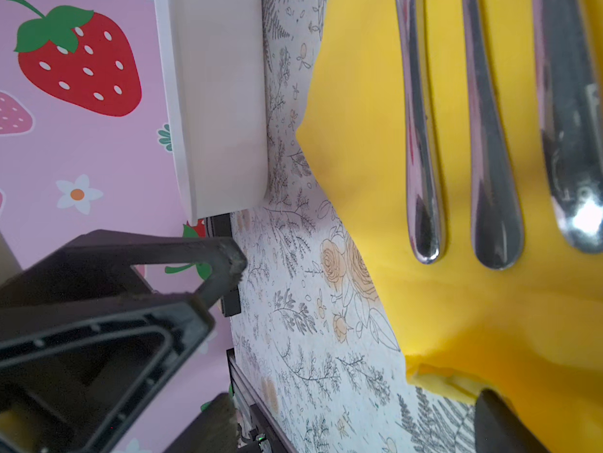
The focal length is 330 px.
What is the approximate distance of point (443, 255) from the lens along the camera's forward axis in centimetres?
11.1

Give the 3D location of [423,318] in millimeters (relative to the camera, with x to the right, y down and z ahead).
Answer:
(50, 35, 126)

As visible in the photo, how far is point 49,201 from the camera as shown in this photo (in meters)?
0.62

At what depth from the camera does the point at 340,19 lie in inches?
6.16

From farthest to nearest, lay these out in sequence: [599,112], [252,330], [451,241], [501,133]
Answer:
[252,330]
[451,241]
[501,133]
[599,112]

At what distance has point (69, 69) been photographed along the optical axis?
642 mm

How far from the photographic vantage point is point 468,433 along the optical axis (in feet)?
0.37

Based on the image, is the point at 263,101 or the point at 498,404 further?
the point at 263,101

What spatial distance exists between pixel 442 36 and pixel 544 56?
0.04 metres

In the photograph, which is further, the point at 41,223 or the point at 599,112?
the point at 41,223

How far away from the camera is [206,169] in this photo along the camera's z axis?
26.2cm

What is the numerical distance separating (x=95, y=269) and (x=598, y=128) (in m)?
0.19

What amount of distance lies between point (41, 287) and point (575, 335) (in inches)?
7.55

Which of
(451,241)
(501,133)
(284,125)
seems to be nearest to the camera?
(501,133)

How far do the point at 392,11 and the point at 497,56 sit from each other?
0.06m

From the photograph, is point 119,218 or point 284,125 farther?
point 119,218

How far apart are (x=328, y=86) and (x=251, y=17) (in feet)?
0.40

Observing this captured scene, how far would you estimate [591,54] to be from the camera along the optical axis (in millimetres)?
60

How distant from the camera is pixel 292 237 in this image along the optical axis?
0.867ft

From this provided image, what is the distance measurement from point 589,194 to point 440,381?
3.29 inches

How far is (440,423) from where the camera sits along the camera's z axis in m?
0.13

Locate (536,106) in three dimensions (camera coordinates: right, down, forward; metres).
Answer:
(0.060, -0.029, 0.074)

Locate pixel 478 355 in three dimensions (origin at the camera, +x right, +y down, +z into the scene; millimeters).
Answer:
(60, 41, 101)
